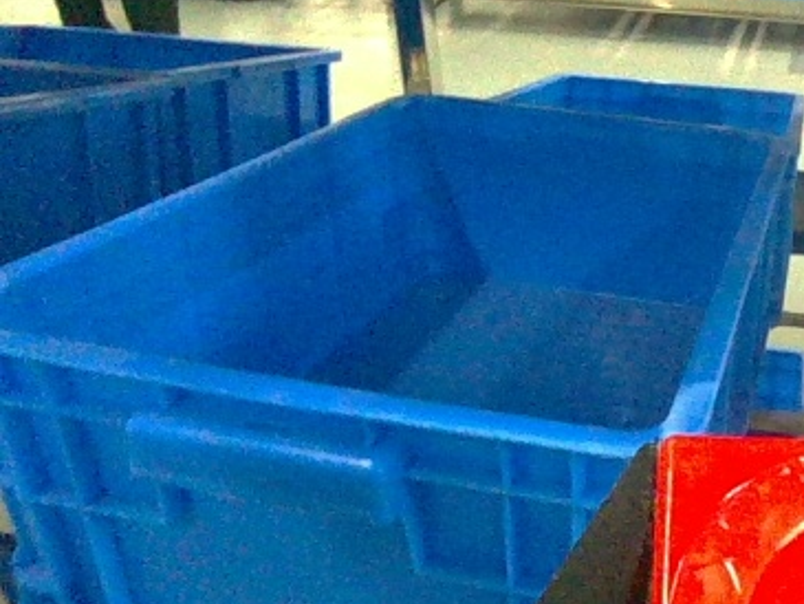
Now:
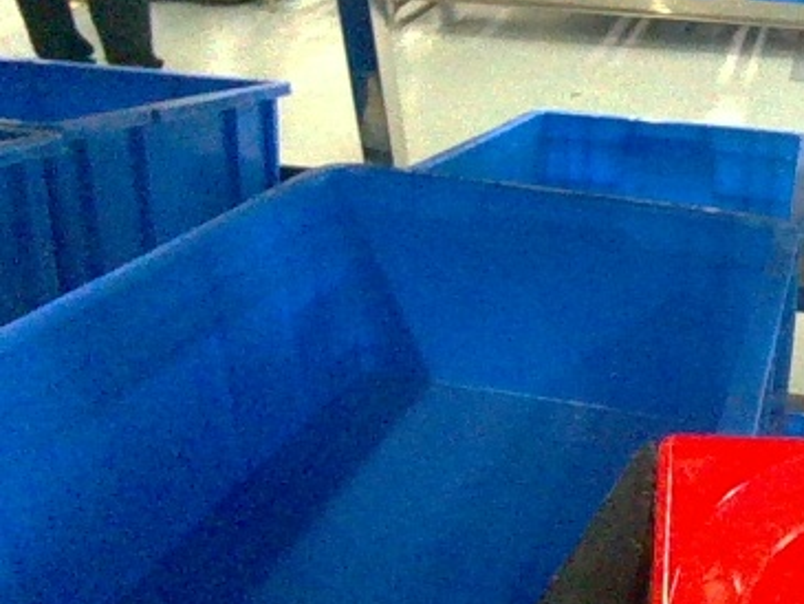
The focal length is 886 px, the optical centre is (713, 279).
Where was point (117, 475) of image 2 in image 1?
[261, 314]
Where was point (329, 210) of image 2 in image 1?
[408, 128]
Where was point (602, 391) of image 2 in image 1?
[628, 286]
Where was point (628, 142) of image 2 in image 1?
[643, 101]
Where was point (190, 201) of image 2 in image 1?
[259, 149]
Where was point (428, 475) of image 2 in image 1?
[488, 344]
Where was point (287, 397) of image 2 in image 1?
[372, 282]
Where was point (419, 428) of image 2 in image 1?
[478, 313]
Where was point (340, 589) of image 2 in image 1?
hidden
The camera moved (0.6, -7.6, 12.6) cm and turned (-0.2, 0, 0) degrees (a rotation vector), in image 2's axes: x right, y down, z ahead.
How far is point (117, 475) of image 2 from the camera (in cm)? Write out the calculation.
Match in image 1: (261, 314)
Lens distortion: small
Corrected for the turn = (261, 314) rotated by (0.2, 0, 0) degrees = (261, 311)
Shift in y = 311 − 475 = -164 px
Pixels from centre = 311 − 279 = 32 px
Depth = (focal length × move down − pixels from centre × move ahead) ÷ shift = (886 × (-7.6) − 32 × 12.6) ÷ (-164) = (-6733.6 − 403.2) ÷ (-164) = -7136.8 ÷ (-164) = 43.5 cm
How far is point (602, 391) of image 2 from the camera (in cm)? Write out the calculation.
Match in image 1: (628, 286)
Lens distortion: small
Corrected for the turn = (628, 286) rotated by (0.2, 0, 0) degrees = (628, 283)
Shift in y = 283 − 391 = -108 px
Pixels from centre = 283 − 279 = 4 px
Depth = (focal length × move down − pixels from centre × move ahead) ÷ shift = (886 × (-7.6) − 4 × 12.6) ÷ (-108) = (-6733.6 − 50.4) ÷ (-108) = -6784 ÷ (-108) = 62.8 cm
